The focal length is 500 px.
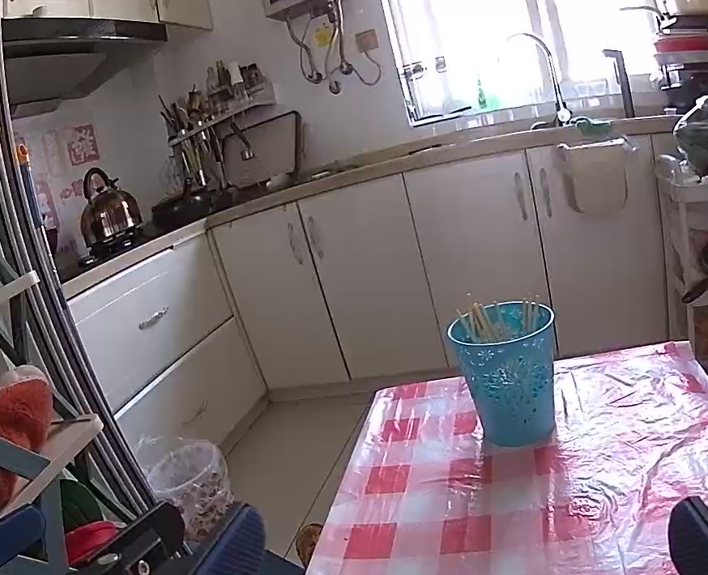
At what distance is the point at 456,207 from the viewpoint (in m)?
1.465

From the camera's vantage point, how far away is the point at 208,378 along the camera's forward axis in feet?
5.410

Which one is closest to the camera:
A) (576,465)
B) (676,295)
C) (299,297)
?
(576,465)

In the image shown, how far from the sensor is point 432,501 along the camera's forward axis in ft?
1.786

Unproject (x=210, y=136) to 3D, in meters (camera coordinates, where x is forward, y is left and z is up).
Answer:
(2.114, 0.665, 0.683)

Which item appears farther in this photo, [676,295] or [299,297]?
[299,297]

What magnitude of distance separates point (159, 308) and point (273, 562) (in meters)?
0.839

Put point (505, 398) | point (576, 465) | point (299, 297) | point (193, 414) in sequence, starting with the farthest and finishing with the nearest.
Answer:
point (299, 297)
point (193, 414)
point (505, 398)
point (576, 465)

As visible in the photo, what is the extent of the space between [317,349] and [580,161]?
1.099m

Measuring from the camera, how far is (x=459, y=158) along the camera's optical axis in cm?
141.5

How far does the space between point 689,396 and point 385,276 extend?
1.133 metres

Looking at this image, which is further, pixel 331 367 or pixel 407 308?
pixel 331 367

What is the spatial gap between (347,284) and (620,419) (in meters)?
1.176

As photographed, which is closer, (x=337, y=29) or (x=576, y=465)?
(x=576, y=465)

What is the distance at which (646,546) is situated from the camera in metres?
0.359

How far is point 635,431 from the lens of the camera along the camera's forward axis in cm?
53.2

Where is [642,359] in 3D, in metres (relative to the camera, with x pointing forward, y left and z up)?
(0.678, -0.448, -0.105)

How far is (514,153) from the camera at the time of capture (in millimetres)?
1352

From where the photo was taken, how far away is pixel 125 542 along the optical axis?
136 mm

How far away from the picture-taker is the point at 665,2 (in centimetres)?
132.1

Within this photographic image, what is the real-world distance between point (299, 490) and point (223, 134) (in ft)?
5.122

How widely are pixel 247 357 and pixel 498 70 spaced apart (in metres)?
1.488

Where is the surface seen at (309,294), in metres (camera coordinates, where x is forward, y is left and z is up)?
(1.732, 0.154, -0.022)
